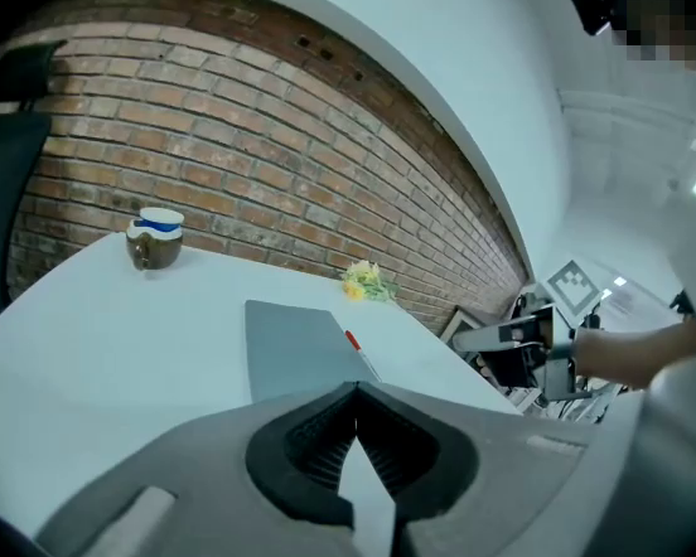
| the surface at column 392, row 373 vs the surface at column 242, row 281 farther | the surface at column 242, row 281 |
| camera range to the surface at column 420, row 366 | 32.0 cm |
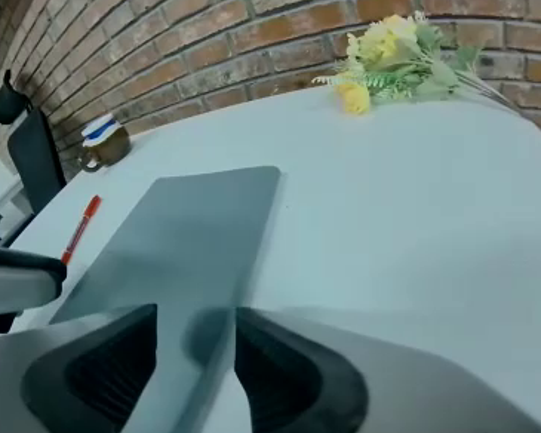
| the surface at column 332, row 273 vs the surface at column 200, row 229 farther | the surface at column 200, row 229 |
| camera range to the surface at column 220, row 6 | 33.4 cm |
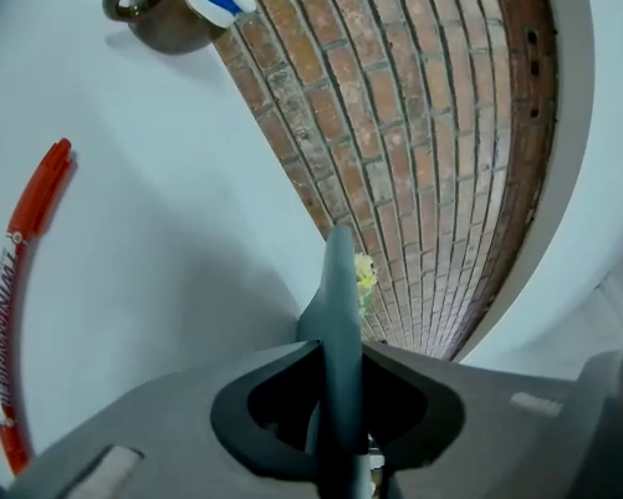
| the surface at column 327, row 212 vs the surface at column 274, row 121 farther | the surface at column 327, row 212 |
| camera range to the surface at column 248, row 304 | 15.8 cm |
